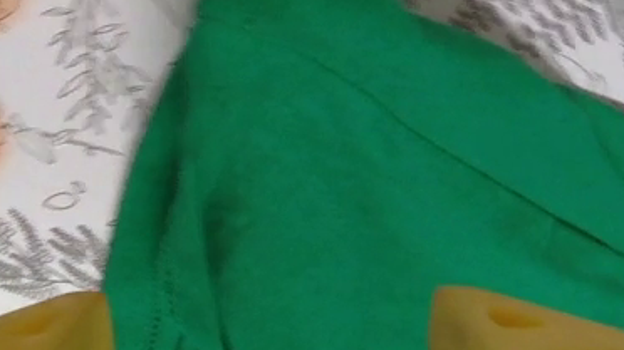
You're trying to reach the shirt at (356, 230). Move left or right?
Right.
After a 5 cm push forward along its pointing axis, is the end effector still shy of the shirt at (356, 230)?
Yes.
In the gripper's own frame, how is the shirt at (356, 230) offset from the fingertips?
Right by 2.6 cm, down by 5.0 cm and forward by 8.2 cm.
